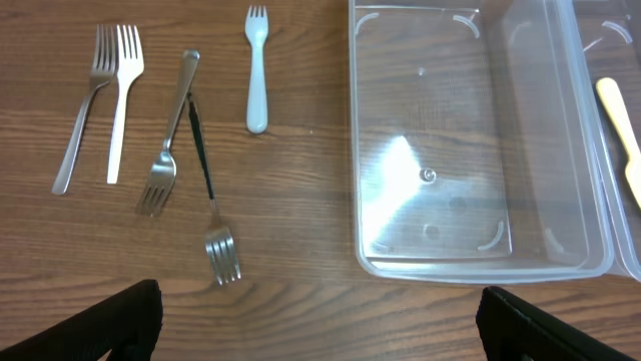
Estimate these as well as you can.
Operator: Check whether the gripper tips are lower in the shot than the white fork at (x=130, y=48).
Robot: Yes.
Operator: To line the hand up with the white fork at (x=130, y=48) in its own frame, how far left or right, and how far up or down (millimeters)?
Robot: To center the white fork at (x=130, y=48) on the tool axis, the gripper moves 211 mm to the left and 47 mm up.
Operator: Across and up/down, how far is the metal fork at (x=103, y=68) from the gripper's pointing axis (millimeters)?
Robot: It's 237 mm to the left and 28 mm up.
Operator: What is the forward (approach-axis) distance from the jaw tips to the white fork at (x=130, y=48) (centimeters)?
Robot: 31.3 cm more.
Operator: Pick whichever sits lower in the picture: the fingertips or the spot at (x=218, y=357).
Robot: The spot at (x=218, y=357) is lower in the picture.
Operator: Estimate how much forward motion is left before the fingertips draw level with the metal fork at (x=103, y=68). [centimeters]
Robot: Something like 29.7 cm.
